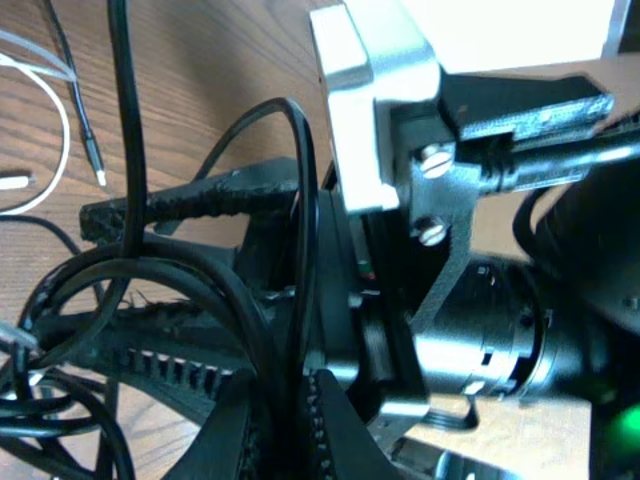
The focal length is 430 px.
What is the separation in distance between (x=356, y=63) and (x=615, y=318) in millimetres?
115

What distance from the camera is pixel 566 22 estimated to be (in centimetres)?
75.0

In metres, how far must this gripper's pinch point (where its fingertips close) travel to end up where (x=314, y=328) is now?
0.020

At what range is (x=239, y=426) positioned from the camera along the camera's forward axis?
67 millimetres

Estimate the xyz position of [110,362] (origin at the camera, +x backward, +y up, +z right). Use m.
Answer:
(-0.120, -0.035, -0.060)

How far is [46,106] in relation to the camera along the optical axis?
310mm

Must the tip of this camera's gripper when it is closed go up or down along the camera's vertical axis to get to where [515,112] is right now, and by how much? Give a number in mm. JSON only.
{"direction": "up", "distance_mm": 59}

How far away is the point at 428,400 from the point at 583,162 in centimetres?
6.5

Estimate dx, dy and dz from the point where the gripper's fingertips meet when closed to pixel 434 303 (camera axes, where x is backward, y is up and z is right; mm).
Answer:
(-29, 16, 40)

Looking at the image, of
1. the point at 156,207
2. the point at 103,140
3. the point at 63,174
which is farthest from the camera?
the point at 103,140

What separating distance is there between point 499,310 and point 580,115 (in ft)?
0.244

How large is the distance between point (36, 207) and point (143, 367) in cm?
26.2

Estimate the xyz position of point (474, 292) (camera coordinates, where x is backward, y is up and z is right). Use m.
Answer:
(-0.147, -0.017, 0.050)

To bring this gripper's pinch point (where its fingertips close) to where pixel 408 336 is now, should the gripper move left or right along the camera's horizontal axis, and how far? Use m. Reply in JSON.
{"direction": "right", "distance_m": 0.032}

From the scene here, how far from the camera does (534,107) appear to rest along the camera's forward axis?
0.089 m

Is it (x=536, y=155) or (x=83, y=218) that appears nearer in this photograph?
(x=536, y=155)

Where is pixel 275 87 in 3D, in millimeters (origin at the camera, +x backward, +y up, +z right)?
(-559, 198, -59)

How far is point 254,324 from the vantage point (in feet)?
0.293

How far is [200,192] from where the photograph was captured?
5.84 inches

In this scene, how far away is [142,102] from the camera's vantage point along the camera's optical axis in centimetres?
38.4

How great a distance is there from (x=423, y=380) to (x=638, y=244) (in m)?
0.071

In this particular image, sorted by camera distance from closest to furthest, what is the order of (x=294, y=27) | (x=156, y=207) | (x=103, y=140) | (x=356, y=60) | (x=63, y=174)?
(x=356, y=60), (x=156, y=207), (x=63, y=174), (x=103, y=140), (x=294, y=27)

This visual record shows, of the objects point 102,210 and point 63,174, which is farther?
point 63,174

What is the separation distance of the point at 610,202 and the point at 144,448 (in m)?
0.460

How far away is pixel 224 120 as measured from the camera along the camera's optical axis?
1.582 feet

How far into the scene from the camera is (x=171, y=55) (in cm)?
40.7

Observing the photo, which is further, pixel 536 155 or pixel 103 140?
pixel 103 140
